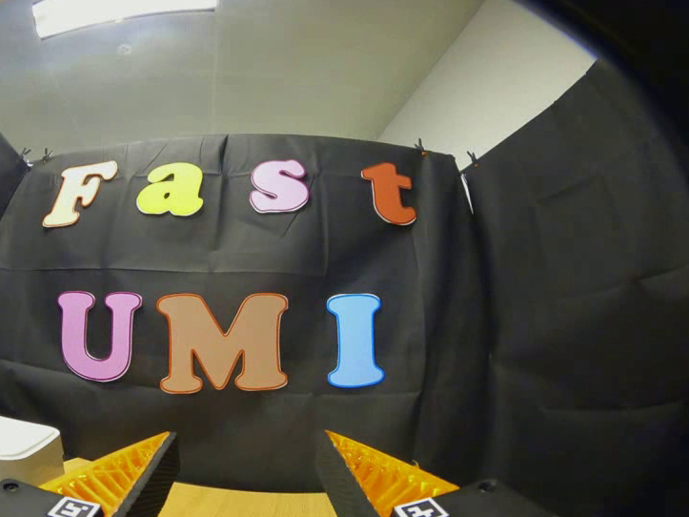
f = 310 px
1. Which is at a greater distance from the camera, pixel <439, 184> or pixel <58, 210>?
Pixel <439, 184>
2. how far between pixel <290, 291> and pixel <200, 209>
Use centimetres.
43.4cm
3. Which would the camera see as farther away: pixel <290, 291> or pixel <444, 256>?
Pixel <444, 256>
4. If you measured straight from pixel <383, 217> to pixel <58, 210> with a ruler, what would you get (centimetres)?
112.4cm
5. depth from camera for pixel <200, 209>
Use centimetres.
94.0cm
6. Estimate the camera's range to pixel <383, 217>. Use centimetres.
113.9cm
